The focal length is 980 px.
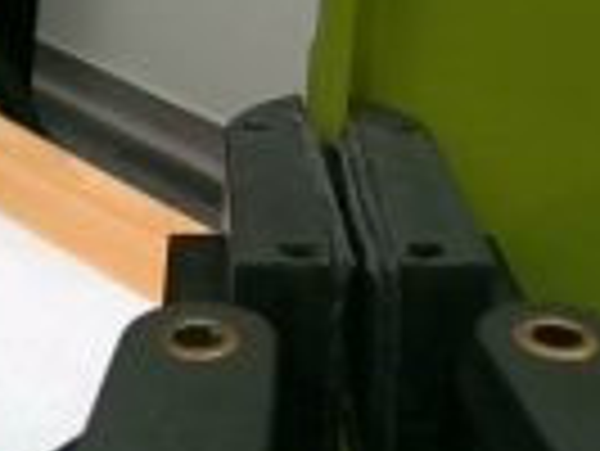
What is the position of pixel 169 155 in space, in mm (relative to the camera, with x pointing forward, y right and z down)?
(1753, -236, -128)

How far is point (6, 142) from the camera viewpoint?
0.609m

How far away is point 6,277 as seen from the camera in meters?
0.474

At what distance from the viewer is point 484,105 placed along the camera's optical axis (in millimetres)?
119

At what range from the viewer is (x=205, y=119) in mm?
1755

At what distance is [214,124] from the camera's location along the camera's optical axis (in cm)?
174.7

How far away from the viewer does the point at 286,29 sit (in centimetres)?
158.3

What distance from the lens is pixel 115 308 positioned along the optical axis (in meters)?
0.470

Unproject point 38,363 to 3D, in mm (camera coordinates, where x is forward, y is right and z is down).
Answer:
(431, -115, 60)

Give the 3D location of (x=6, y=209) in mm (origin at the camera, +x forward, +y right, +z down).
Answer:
(550, -167, -9)

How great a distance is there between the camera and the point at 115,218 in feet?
1.848

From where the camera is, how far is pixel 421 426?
3.06 inches

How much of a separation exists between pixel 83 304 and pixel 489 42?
0.378 meters
